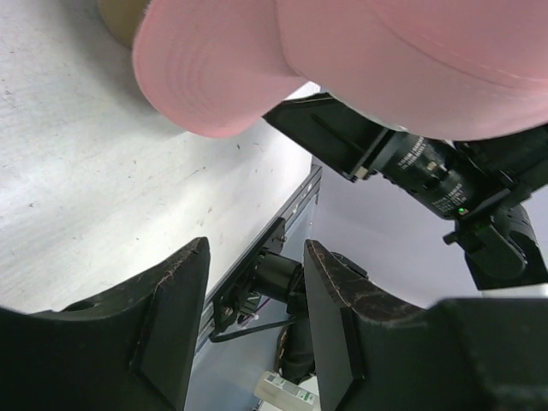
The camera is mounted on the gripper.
1. With the camera as the reference point, is the pink cap at column 442, row 68 closer or farther than the tan hat at column 122, row 14?
Closer.
2. quick one: does the tan hat at column 122, row 14 move right or left to get to the pink cap at column 442, row 68?
Right.
